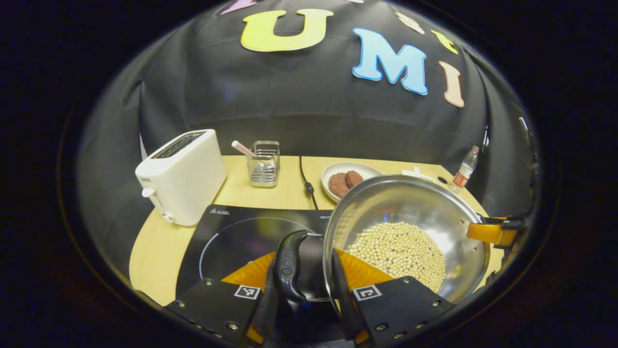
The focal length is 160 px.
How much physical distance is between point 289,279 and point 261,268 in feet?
0.079

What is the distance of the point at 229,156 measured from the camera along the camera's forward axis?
1.834ft

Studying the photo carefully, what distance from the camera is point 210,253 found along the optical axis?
0.600 ft

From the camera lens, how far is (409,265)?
0.146 metres

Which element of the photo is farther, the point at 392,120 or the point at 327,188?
the point at 392,120

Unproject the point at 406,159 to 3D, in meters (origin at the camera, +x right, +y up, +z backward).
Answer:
(0.473, 0.099, -0.640)

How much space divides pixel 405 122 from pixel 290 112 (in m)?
0.482

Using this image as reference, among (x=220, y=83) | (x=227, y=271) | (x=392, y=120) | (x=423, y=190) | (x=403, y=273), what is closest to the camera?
(x=403, y=273)

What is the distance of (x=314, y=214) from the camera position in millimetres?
261

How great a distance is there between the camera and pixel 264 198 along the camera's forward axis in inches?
14.84

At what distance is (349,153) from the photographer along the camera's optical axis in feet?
2.040

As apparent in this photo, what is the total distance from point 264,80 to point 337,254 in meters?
0.554

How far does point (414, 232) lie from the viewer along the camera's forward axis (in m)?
0.196

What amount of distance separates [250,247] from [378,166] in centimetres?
52.3

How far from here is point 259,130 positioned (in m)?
0.526

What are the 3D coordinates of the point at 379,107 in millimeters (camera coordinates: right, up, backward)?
(273, 309, -503)

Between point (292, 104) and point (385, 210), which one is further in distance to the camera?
point (292, 104)
